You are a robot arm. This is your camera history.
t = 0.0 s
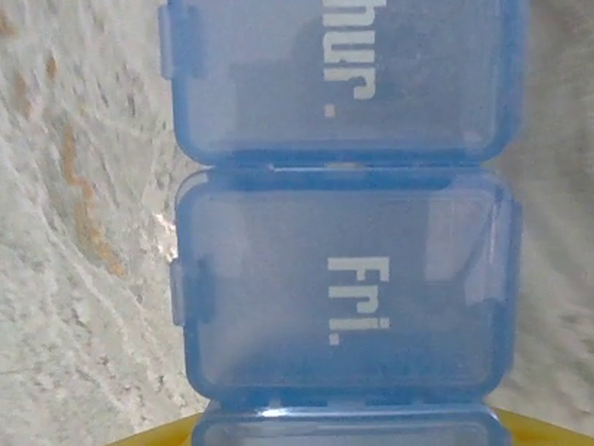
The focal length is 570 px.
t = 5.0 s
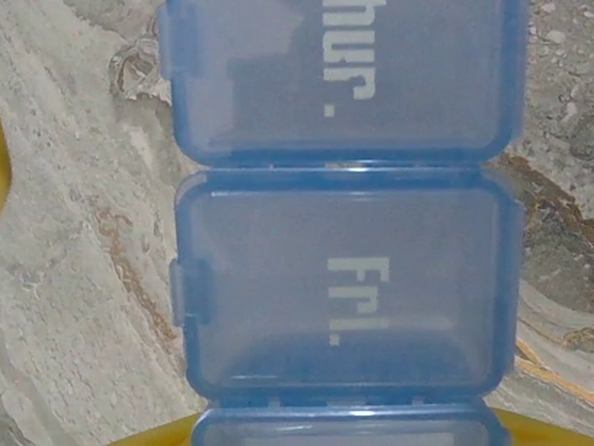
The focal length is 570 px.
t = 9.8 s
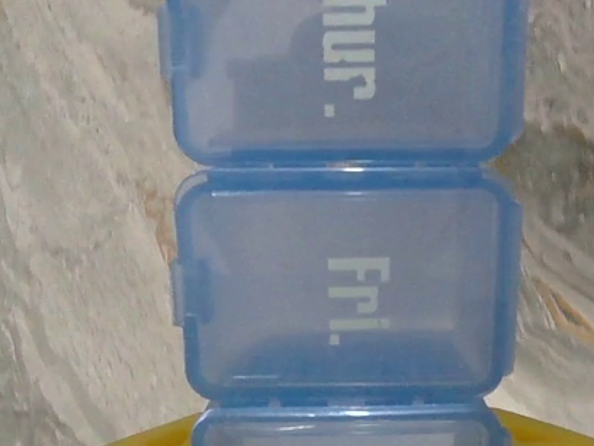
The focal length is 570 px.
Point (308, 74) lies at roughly 6.2 cm from the camera.
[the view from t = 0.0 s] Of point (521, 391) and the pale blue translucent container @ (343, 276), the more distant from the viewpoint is point (521, 391).
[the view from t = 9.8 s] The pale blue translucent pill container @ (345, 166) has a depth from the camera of 6.3 cm.
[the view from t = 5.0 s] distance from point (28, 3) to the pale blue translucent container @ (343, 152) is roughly 25.1 cm
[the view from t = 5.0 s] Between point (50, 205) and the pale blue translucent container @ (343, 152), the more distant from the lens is point (50, 205).
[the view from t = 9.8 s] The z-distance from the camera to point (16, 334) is 31.9 cm.
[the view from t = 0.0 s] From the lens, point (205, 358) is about 6.9 cm away.
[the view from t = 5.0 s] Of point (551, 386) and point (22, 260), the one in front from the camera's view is point (551, 386).
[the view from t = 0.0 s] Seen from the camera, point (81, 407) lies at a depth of 13.5 cm.
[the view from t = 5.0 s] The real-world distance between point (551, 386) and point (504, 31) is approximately 11.9 cm.
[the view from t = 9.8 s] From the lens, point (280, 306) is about 6.6 cm away.
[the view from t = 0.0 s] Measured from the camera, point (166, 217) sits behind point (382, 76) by 5.9 cm.
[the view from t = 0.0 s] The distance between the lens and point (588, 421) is 10.2 cm.
